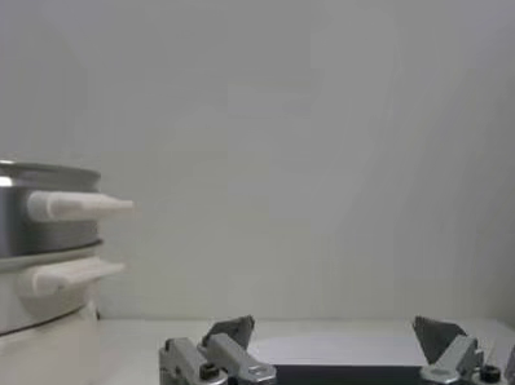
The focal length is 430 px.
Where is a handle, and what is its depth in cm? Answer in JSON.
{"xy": [53, 206], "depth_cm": 33.4}
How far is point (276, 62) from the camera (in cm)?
67.6
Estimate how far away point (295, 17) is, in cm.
66.9
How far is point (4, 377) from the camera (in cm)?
31.9
